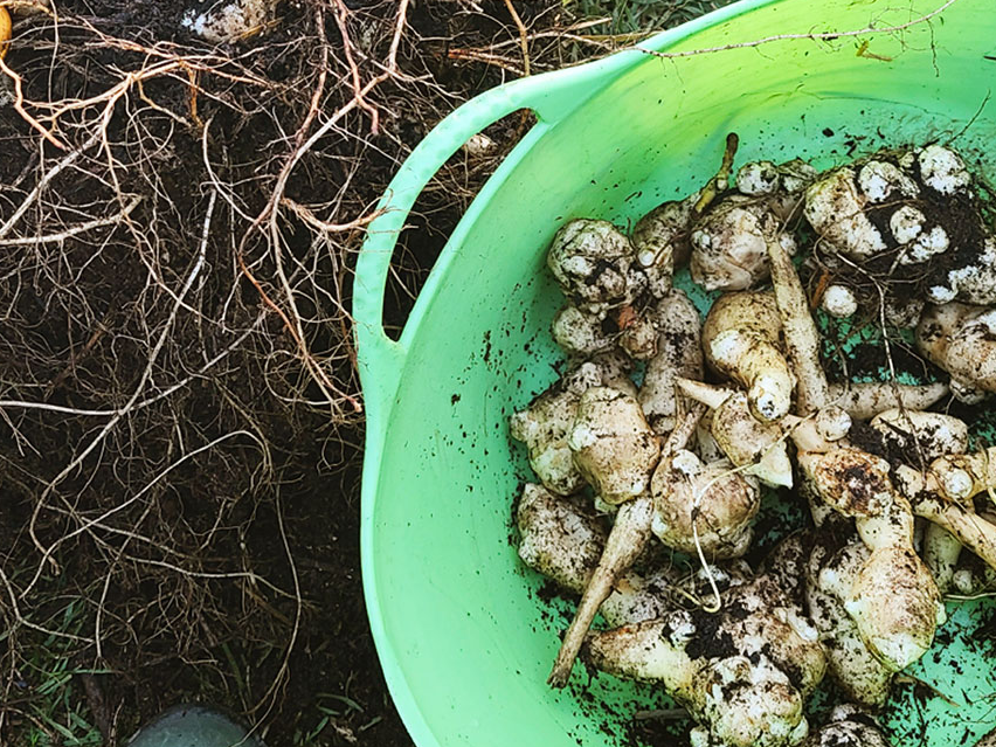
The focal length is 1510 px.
the tuber attached to root at 886,540 z-depth: 551 millimeters
the pile of tubers at 886,474 z-depth: 565 millimeters
the green tub handle at 416,180 z-depth: 514 millimeters
the green tub handle at 416,180 longest dimension: 147 millimeters
